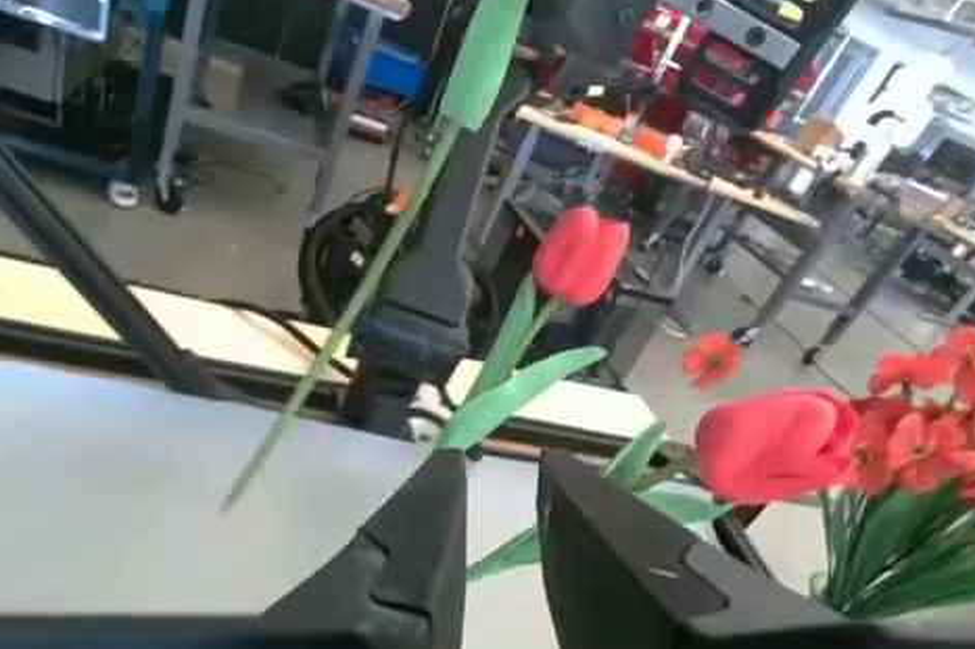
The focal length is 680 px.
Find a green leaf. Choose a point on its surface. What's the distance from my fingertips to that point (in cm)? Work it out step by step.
Where the fingertips would meet: pixel (502, 471), depth ≈ 10.9 cm
Green leaf: pixel (500, 403), depth ≈ 31.5 cm
Ahead = object depth - fingertip depth = 31.5 - 10.9 = 20.6 cm
Right of the fingertips ≈ 1.9 cm
Down from the fingertips ≈ 0.4 cm
Straight-line distance = √(ahead² + right² + down²) = √(20.6² + 1.9² + 0.4²) = 20.7 cm
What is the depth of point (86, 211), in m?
2.206
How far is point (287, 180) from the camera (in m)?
3.030
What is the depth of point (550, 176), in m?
3.700
